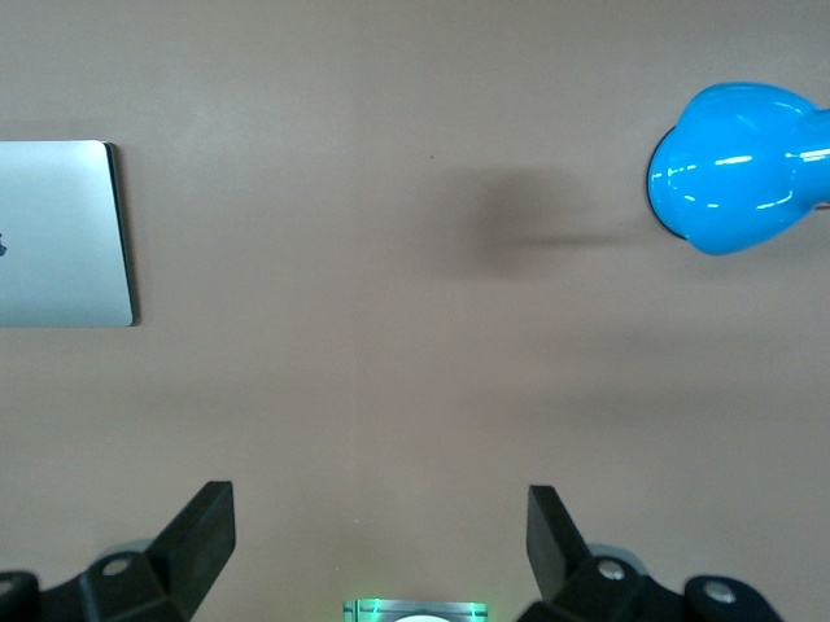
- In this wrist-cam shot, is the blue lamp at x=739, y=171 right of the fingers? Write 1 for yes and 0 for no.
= 1
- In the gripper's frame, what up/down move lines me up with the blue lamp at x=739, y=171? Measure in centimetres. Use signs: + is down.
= -13.1
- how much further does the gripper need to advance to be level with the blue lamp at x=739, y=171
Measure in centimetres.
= 16.6
